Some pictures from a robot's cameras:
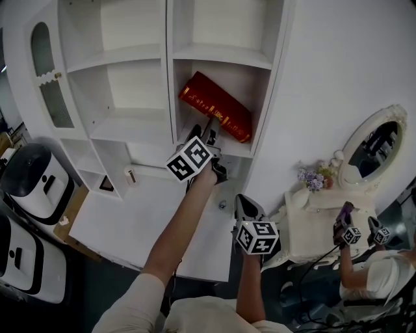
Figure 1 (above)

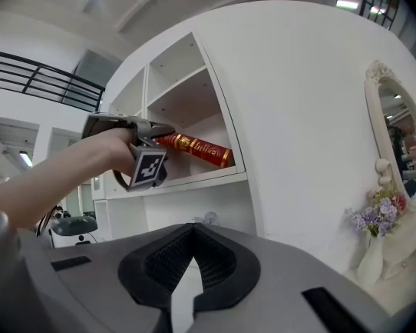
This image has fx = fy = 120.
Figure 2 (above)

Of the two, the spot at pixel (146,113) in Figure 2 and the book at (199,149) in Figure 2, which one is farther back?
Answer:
The spot at pixel (146,113) in Figure 2
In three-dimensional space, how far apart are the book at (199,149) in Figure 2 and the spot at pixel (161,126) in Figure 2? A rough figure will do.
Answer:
Roughly 11 cm
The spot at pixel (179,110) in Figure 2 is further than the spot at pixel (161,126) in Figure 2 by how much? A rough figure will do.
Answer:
Roughly 21 cm
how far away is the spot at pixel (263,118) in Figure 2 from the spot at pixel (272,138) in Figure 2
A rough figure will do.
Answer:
Roughly 9 cm
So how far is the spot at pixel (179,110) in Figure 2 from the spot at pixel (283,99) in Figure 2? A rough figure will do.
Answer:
Roughly 44 cm
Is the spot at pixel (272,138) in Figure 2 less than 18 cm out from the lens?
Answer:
No
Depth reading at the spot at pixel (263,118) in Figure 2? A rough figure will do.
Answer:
Roughly 43 cm
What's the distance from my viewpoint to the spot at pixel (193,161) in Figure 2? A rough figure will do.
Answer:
Roughly 54 cm
